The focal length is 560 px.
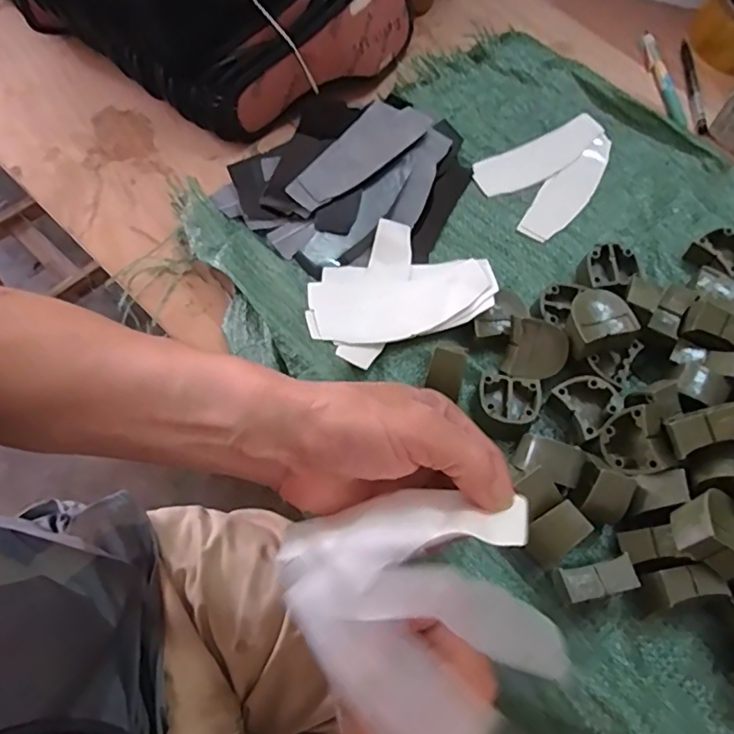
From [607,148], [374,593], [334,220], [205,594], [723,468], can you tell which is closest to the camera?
[374,593]

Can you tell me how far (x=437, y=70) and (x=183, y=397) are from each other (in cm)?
44.2

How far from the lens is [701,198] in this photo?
50.5 cm

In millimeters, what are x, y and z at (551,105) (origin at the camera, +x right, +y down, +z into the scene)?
(179, -251, 553)

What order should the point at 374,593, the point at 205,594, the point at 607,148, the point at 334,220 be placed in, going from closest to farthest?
1. the point at 374,593
2. the point at 205,594
3. the point at 334,220
4. the point at 607,148

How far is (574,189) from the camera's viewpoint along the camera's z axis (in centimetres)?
51.1

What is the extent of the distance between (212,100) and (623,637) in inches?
20.75

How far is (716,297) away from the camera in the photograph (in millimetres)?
432

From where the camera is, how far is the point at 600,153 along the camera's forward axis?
0.53 metres

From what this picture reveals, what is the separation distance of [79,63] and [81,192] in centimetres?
16.4

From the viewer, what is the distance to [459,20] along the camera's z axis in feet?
2.02

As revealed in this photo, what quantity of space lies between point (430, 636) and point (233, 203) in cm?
38.5

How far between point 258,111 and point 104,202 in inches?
6.20

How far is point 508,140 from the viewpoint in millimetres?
542

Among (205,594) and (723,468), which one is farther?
(205,594)

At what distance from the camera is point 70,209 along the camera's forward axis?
0.50 meters

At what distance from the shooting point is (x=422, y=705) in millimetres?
237

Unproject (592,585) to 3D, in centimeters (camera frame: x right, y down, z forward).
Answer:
(13.5, 13.1, 32.1)

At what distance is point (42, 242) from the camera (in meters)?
1.11

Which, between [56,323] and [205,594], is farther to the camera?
[205,594]

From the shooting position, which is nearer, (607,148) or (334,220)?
(334,220)

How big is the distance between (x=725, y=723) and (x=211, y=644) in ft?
1.13

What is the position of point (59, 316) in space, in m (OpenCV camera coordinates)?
(-0.168, -0.027, 0.313)
